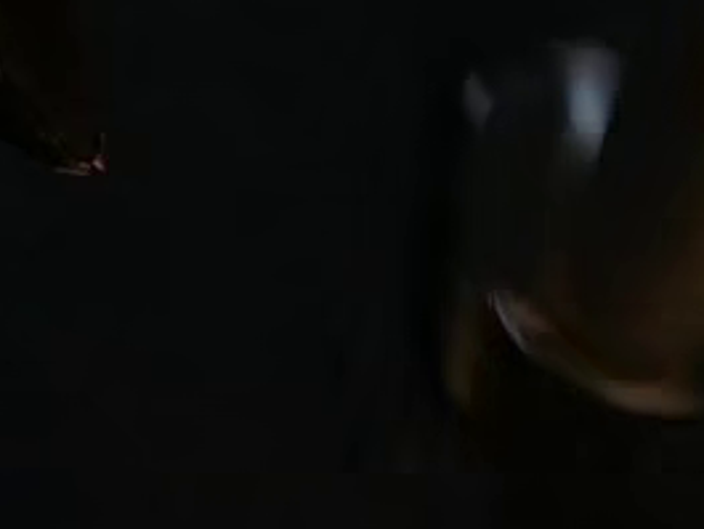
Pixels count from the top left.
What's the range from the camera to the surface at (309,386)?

roughly 26.3 inches

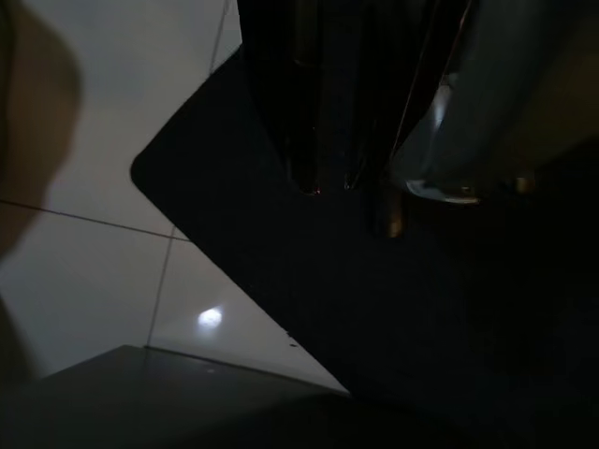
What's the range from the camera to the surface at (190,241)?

roughly 27.2 inches

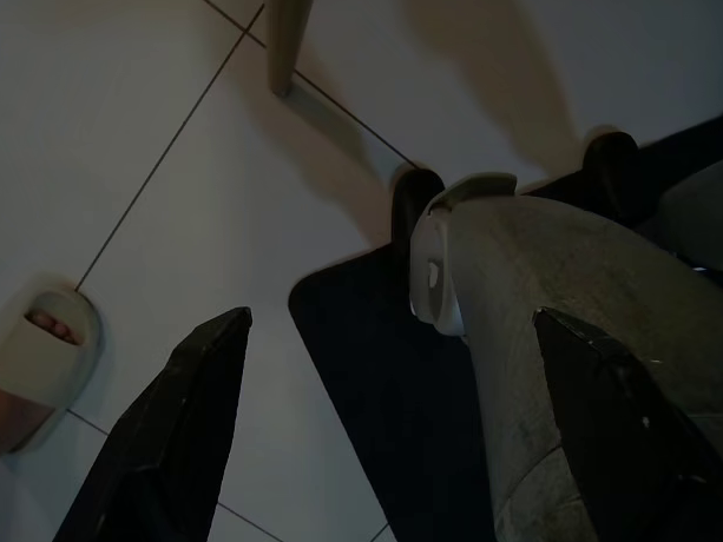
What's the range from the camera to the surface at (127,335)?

roughly 24.3 inches

